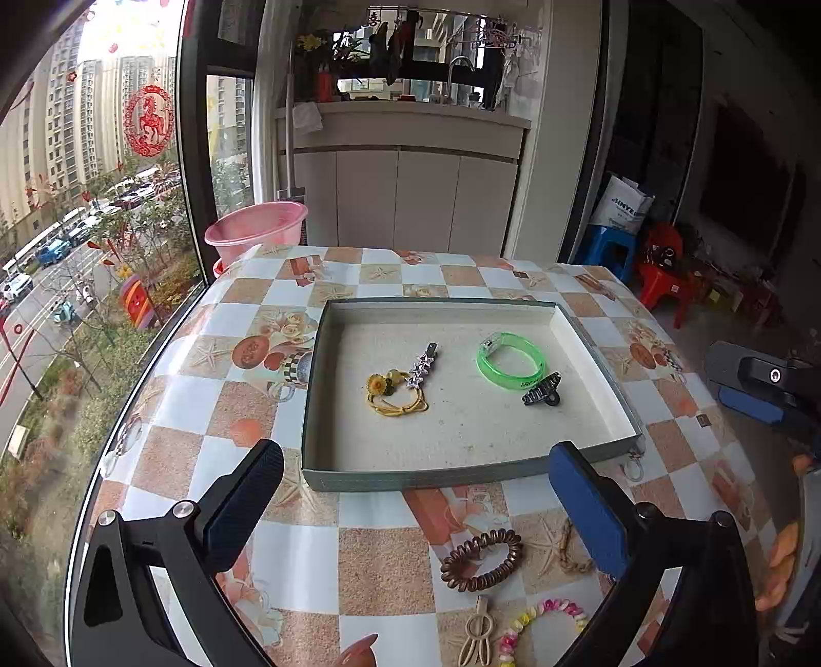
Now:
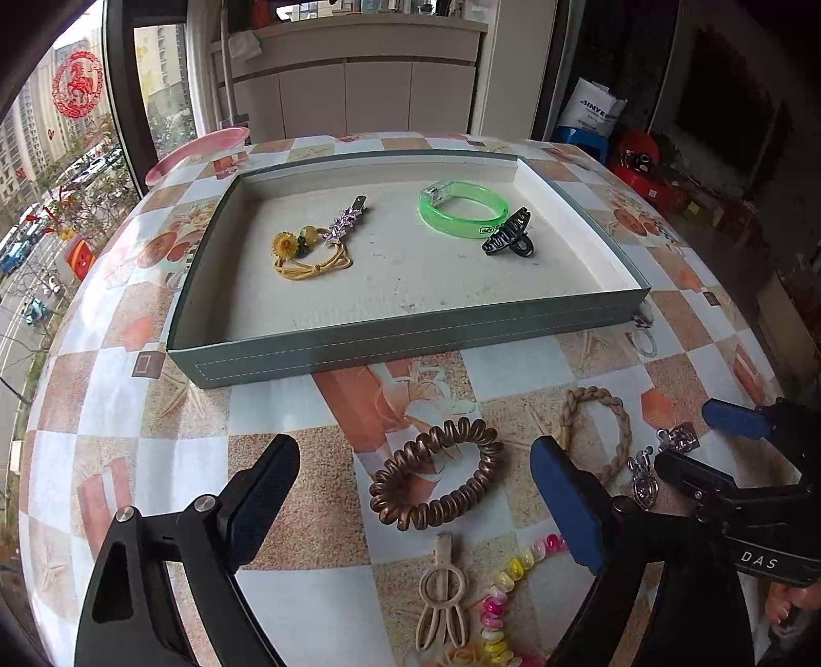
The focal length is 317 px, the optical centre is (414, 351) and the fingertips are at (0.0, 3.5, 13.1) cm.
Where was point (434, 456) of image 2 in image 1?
[481, 550]
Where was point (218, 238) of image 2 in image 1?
[319, 366]
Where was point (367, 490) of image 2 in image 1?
[438, 568]
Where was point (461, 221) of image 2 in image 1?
[507, 377]
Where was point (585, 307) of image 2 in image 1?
[591, 452]
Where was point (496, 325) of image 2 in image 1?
[527, 466]
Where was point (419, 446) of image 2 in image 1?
[474, 544]
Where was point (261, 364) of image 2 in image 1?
[367, 484]
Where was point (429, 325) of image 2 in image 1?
[482, 471]
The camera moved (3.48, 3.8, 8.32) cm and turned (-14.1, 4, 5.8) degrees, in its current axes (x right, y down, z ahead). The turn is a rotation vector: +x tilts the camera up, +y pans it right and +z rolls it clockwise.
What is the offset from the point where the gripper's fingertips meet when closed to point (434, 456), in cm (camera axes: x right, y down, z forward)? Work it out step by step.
Same point in image 1: (481, 550)
Lens distortion: too large to triangulate
Estimated depth ≈ 13.9 cm
Right of the camera ≈ 0.9 cm
Down from the camera ≈ 4.8 cm
From the fingertips = (right, down, depth) - fingertips = (0.9, 4.8, 13.9) - (0.0, 3.5, 13.1) = (0.9, 1.3, 0.8) cm
If I closed now, would that point be between the fingertips? maybe
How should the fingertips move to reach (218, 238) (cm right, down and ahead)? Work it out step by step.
Same point in image 1: (319, 366)
Lens distortion: too large to triangulate
Estimated depth ≈ 19.0 cm
Right of the camera ≈ -14.4 cm
Down from the camera ≈ -8.2 cm
From the fingertips = (right, down, depth) - fingertips = (-14.4, -8.2, 19.0) - (0.0, 3.5, 13.1) = (-14.4, -11.7, 5.9) cm
If I closed now, would that point be between the fingertips? no
